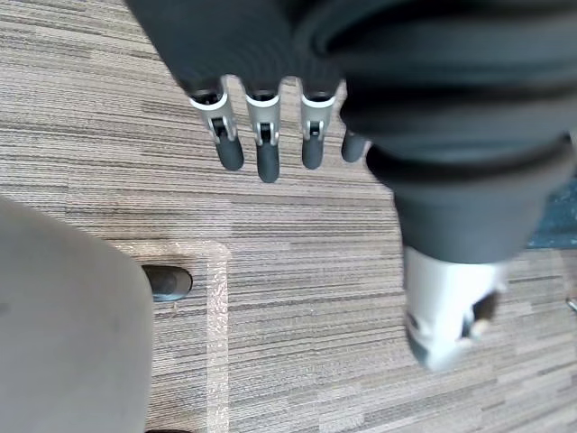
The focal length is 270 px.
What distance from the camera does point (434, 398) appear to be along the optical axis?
2.238 feet

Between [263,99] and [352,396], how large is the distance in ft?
2.201

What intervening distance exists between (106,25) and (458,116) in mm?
784

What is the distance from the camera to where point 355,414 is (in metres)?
0.605

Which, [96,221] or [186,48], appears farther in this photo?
[96,221]

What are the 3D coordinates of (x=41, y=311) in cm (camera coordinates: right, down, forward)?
(-12.9, 4.5, 13.7)

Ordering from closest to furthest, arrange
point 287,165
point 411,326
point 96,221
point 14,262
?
point 411,326 → point 14,262 → point 96,221 → point 287,165

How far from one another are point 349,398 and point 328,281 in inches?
10.17

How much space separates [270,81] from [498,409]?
1.039m

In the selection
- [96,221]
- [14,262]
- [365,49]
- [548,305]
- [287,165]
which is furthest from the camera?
[548,305]

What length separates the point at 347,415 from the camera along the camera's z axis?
0.600 meters

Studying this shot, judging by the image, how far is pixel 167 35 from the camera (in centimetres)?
6.2

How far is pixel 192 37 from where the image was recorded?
0.204 ft

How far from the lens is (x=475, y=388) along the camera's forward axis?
73.2cm

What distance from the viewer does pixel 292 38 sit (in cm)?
5.7

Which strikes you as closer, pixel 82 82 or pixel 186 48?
pixel 186 48

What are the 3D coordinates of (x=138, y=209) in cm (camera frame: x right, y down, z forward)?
(-30.6, -2.8, 52.8)

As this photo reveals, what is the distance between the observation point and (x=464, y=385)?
2.365 feet

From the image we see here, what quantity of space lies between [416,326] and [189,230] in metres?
0.545

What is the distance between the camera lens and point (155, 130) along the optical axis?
56.4 cm

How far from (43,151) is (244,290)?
0.450 meters

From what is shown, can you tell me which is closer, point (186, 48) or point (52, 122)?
point (186, 48)

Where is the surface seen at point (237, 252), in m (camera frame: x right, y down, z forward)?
(-0.125, 0.060, 0.579)
